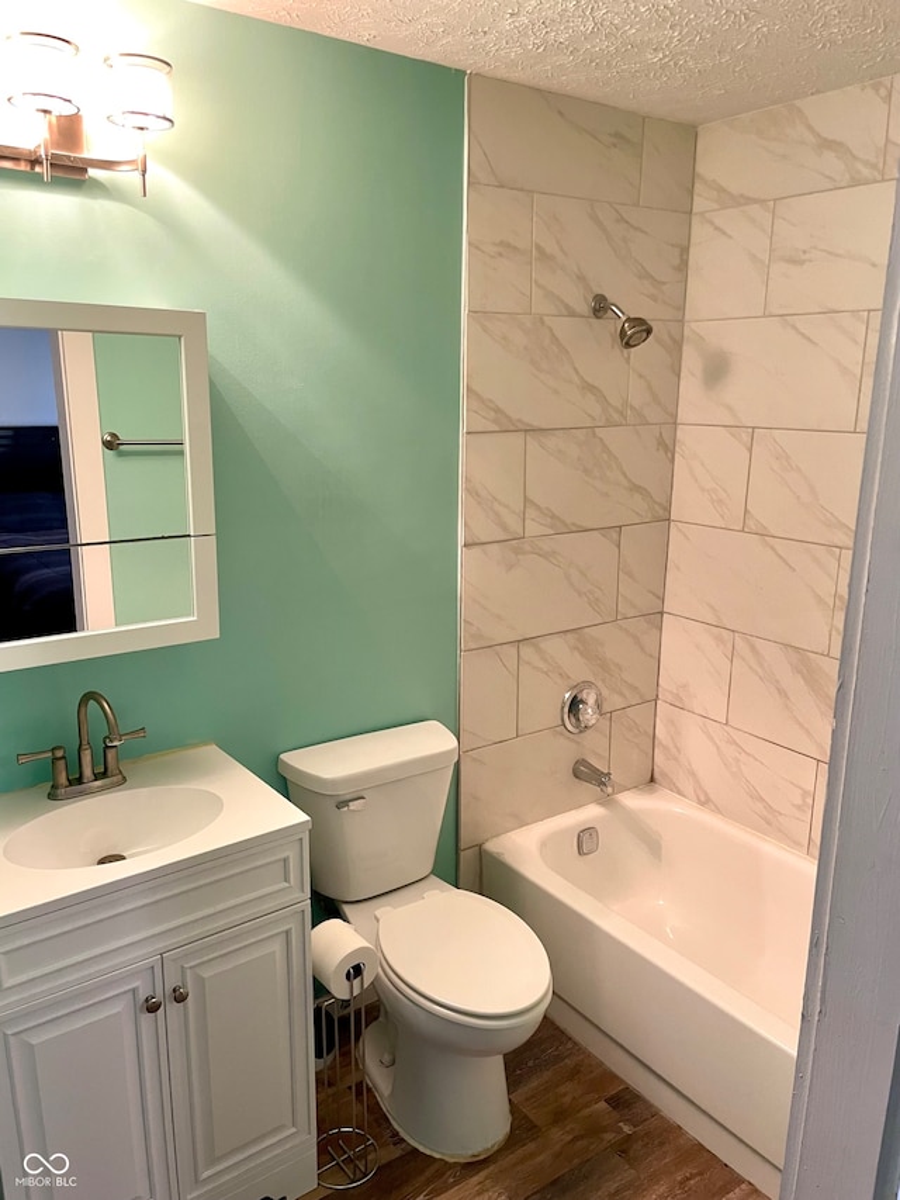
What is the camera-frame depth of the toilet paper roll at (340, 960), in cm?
202.0
